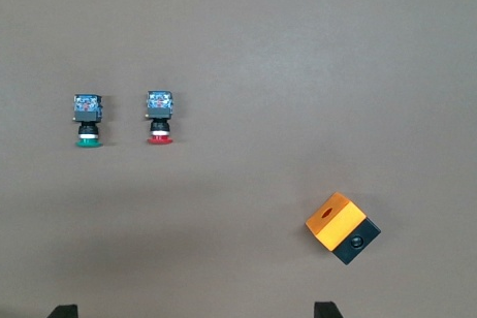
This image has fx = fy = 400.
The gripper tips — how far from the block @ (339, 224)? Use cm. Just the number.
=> 44.5
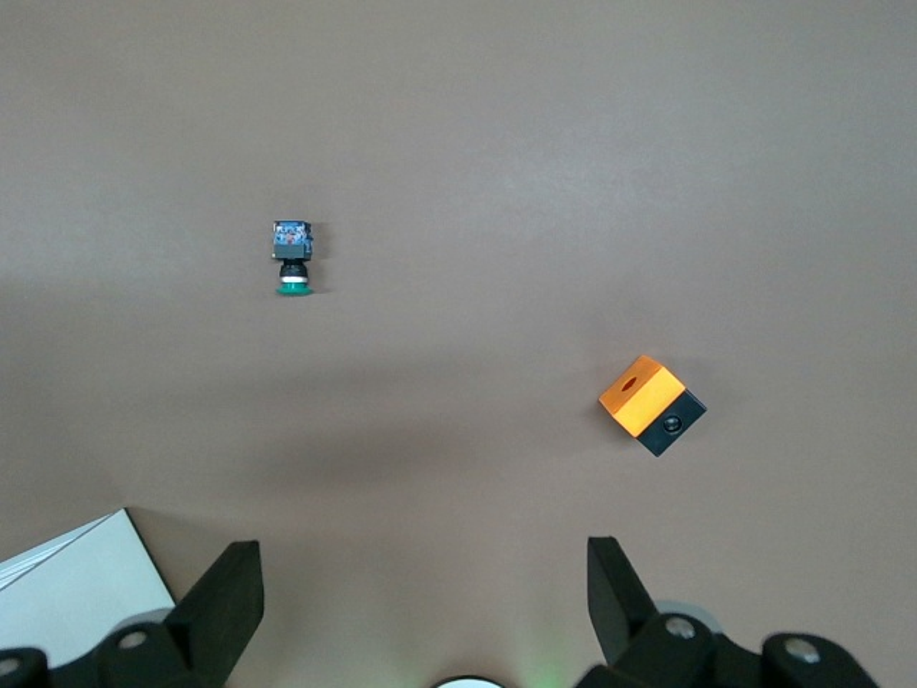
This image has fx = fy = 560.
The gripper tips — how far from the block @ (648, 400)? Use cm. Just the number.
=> 44.2
